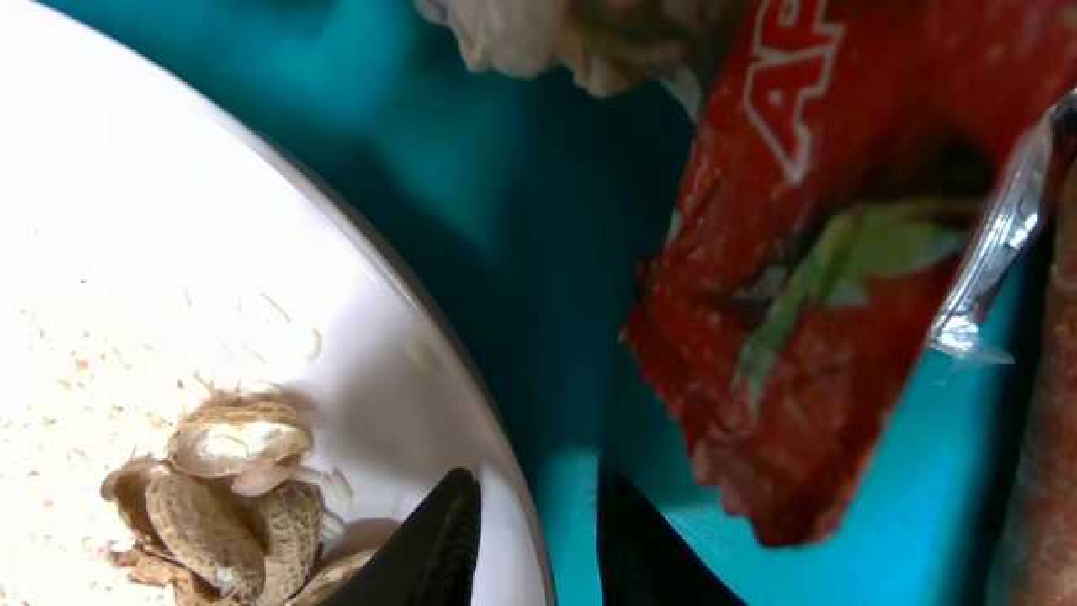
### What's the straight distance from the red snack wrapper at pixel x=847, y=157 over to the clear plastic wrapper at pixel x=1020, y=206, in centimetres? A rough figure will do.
Roughly 6 cm.

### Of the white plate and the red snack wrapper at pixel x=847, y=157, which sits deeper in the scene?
The white plate.

